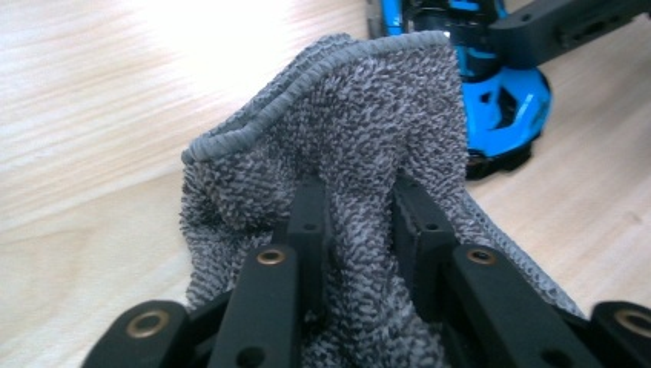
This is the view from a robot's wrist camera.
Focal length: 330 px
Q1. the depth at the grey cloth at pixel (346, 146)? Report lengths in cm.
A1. approx. 8.7 cm

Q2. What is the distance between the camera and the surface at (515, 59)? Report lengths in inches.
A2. approx. 5.0 in

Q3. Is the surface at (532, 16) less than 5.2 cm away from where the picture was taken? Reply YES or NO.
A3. NO

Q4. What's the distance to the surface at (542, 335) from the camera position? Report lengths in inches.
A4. approx. 1.9 in

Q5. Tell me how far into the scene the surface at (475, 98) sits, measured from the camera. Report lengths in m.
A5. approx. 0.127 m

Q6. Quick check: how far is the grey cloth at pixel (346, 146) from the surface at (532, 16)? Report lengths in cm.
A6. approx. 8.6 cm

